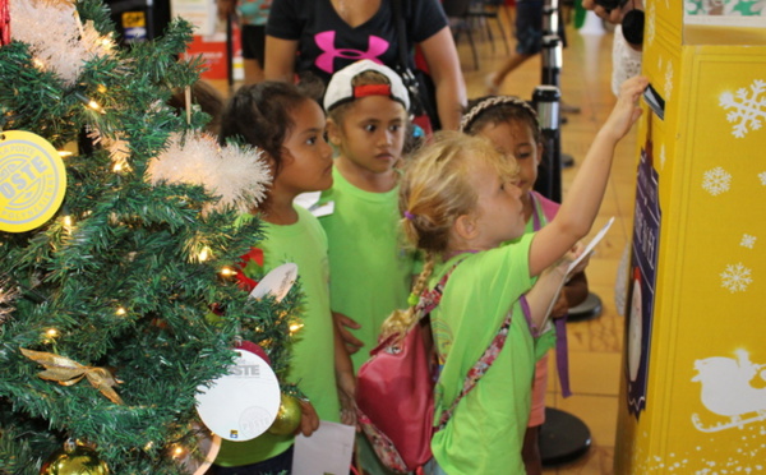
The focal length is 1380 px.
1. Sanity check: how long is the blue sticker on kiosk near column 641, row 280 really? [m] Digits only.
0.44
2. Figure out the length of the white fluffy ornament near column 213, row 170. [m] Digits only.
0.16
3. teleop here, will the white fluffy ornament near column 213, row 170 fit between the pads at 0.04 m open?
nope
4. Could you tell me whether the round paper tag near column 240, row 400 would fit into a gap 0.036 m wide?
nope
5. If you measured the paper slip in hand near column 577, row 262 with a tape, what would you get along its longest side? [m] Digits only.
0.19
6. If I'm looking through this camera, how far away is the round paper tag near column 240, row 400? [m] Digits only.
1.80
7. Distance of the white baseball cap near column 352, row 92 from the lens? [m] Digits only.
2.79
